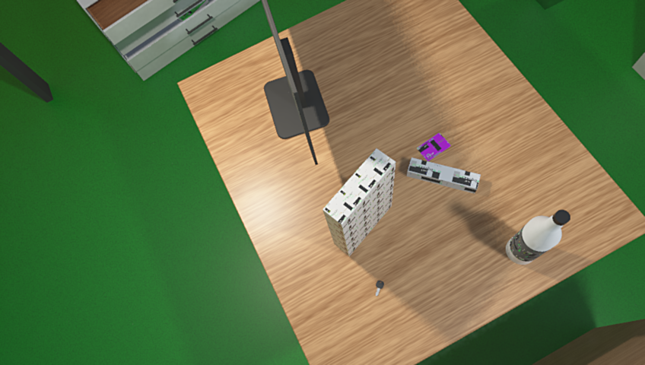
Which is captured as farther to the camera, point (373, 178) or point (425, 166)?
point (425, 166)

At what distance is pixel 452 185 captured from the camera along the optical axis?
1297 millimetres

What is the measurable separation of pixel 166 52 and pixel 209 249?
42.74 inches

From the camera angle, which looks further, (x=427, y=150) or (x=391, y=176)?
(x=427, y=150)

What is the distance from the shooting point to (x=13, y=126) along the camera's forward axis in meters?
2.466

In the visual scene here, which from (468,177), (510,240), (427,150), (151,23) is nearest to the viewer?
(510,240)

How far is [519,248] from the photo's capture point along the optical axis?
1137 millimetres

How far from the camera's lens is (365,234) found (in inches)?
49.83

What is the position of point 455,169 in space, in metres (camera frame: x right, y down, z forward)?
(0.370, -0.035, 1.293)

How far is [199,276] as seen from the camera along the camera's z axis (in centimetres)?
205.4

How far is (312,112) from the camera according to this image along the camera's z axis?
4.735 ft

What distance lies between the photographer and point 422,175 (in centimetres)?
130.0

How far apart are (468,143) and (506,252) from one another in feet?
1.099

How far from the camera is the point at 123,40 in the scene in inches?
88.40

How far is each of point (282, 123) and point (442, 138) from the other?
487mm

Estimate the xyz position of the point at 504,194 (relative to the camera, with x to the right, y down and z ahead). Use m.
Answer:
(0.508, 0.033, 1.292)

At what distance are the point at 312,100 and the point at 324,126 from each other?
9.8cm
